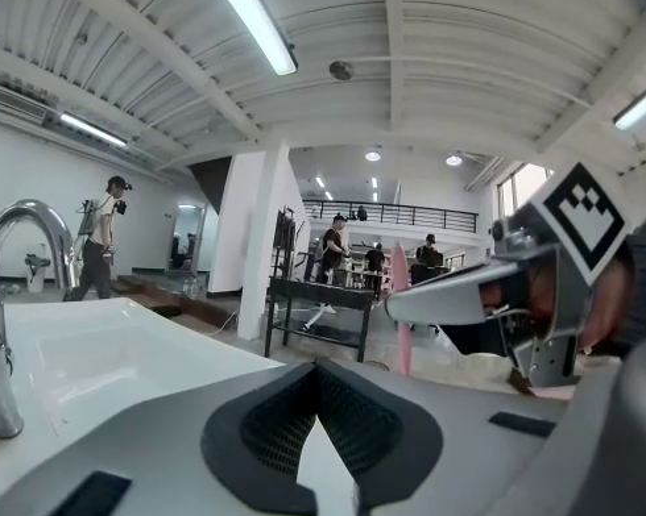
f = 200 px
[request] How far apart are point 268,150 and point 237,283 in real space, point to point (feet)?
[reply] about 6.8 ft
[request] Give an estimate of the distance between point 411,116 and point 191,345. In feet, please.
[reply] about 8.5 ft
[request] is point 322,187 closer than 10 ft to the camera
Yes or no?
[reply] no
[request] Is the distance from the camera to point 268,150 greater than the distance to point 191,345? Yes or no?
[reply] yes
